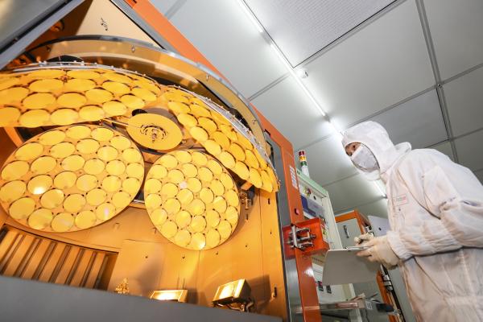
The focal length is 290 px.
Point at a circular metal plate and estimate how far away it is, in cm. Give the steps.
Location: (154, 131)
Edge pixels: (128, 124), (182, 138)
Apparent size = √((182 − 128)² + (138 − 124)²) = 56 px
Real size ≈ 26.7 cm
Depth = focal length × real size / apparent size = 290 × 26.7 / 56 = 138.3 cm
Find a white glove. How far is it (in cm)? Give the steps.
Location: (380, 252)
Edge pixels: (365, 243), (397, 262)
Apparent size = √((397 − 365)² + (262 − 243)²) = 37 px
Real size ≈ 15.7 cm
Depth = focal length × real size / apparent size = 290 × 15.7 / 37 = 123.1 cm
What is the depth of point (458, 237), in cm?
104.7
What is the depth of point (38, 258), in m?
1.356
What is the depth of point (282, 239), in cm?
126.5
